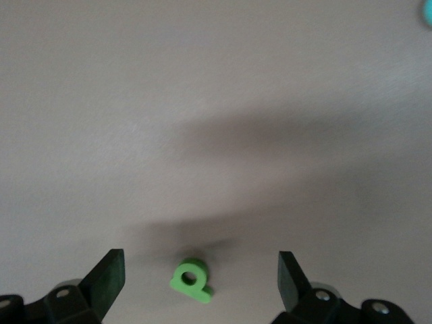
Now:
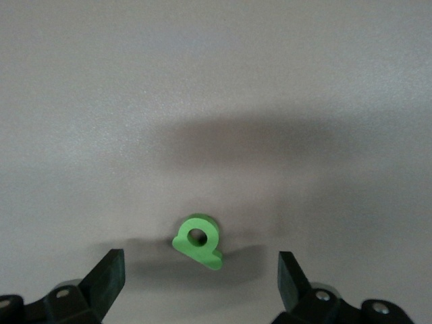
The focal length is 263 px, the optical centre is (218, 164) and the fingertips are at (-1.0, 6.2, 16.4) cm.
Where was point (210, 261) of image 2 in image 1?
[200, 296]
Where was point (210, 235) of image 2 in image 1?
[199, 276]
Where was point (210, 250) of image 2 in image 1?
[200, 288]
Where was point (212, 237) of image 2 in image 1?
[201, 277]
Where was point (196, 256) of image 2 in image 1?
[188, 292]
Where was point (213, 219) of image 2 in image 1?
[202, 262]
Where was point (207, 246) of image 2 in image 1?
[197, 284]
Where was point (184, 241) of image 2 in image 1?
[178, 281]
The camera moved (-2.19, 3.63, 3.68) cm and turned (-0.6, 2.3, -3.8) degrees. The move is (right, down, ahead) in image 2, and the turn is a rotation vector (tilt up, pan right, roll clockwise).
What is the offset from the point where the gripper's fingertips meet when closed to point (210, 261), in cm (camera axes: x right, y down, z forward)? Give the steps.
In image 1: (200, 296)
Lens distortion: small
With the camera's turn undone = (200, 296) rotated by (0.6, -2.3, 3.8) degrees = (181, 291)
Parallax in y = 291 - 261 = 30 px
Pixels from centre = 291 - 164 = 127 px
Depth = (focal length * move down - pixels from centre * move ahead) / parallax = (263 * 3.63 - 127 * 3.68) / 30 = (954.69 - 467.36) / 30 = 487.33 / 30 = 16.2 cm
Right of the camera = (x - centre x) * depth / focal length = (210 - 218) * 16.2 / 263 = -0.5 cm
Down from the camera = (y - centre y) * depth / focal length = (261 - 164) * 16.2 / 263 = 6.0 cm
From the fingertips = (right, down, depth) - fingertips = (-0.5, 6.0, 16.2) - (-1.0, 6.2, 16.4) = (0.5, -0.2, -0.2) cm
If I closed now, would that point be between the fingertips? yes
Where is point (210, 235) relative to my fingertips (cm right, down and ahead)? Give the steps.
In image 1: (199, 276)
Lens distortion: small
With the camera's turn undone = (199, 276) rotated by (0.6, -2.3, 3.8) degrees = (181, 271)
Parallax in y = 271 - 235 = 36 px
Pixels from centre = 271 - 164 = 107 px
Depth = (focal length * move down - pixels from centre * move ahead) / parallax = (263 * 3.63 - 107 * 3.68) / 36 = (954.69 - 393.76) / 36 = 560.93 / 36 = 15.6 cm
Right of the camera = (x - centre x) * depth / focal length = (210 - 218) * 15.6 / 263 = -0.5 cm
Down from the camera = (y - centre y) * depth / focal length = (235 - 164) * 15.6 / 263 = 4.2 cm
From the fingertips = (right, down, depth) - fingertips = (-0.5, 4.2, 15.6) - (-1.0, 6.2, 16.4) = (0.5, -2.0, -0.8) cm
If I closed now, would that point be between the fingertips? no
